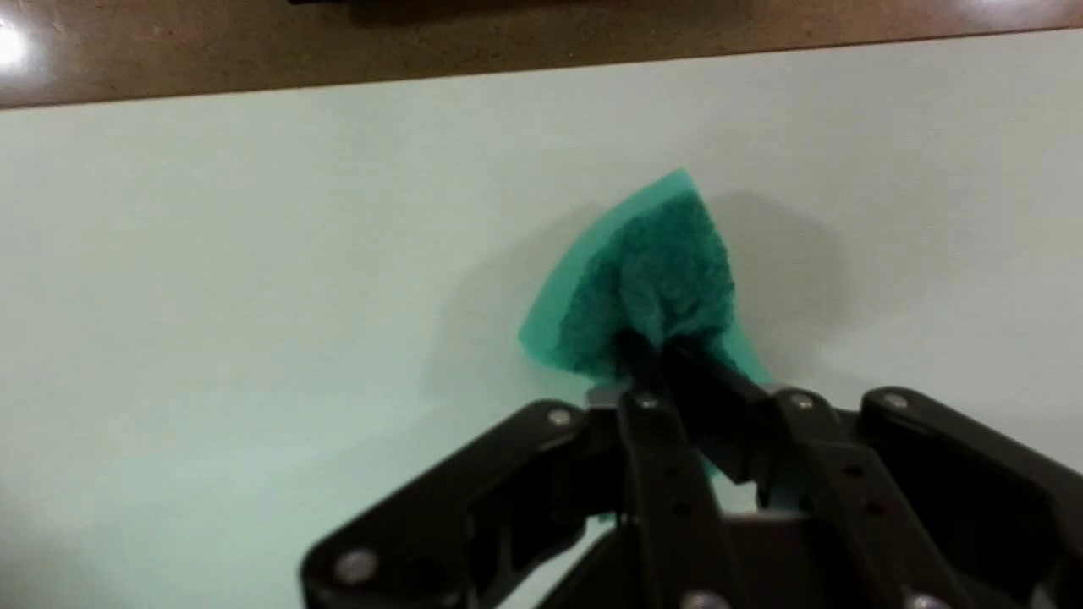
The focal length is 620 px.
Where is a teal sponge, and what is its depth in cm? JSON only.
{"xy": [660, 262], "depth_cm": 16.5}
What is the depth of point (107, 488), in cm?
18.4
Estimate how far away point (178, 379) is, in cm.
17.9
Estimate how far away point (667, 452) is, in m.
0.10
